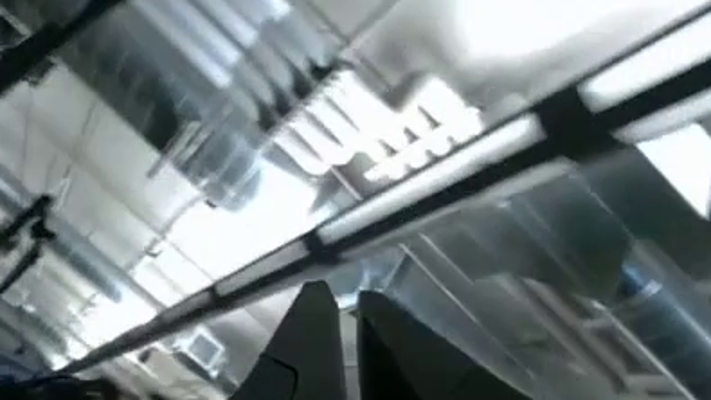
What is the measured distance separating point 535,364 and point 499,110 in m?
1.879

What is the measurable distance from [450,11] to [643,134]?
3.627 feet

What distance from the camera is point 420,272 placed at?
335.2 cm

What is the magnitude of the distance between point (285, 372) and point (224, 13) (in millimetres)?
2500

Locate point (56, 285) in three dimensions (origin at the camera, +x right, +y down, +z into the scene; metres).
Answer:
(-3.145, 0.898, 5.839)

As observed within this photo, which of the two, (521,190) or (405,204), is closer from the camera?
(521,190)

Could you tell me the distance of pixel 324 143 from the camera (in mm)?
2586

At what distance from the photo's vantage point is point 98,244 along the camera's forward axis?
5366 millimetres

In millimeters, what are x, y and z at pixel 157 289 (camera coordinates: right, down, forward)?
(-1877, 843, 5353)

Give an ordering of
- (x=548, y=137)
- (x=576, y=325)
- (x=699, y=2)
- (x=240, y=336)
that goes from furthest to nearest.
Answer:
(x=240, y=336) → (x=576, y=325) → (x=699, y=2) → (x=548, y=137)

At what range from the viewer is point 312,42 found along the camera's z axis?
2283 millimetres

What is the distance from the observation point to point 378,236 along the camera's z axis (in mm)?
2131

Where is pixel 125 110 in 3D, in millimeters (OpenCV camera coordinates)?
(-1304, -502, 3218)

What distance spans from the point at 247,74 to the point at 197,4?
1.162ft

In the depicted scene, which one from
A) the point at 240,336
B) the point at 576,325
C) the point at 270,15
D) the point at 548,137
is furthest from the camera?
the point at 240,336

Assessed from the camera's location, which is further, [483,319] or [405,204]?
[483,319]

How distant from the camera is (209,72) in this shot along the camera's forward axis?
2682 mm

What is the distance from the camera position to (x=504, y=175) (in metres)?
1.642

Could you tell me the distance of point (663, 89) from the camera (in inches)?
50.47

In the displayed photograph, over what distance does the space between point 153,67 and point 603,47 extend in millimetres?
1981

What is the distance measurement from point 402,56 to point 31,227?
1.765 meters

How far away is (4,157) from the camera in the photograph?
16.302ft

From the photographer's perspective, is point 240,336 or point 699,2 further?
point 240,336
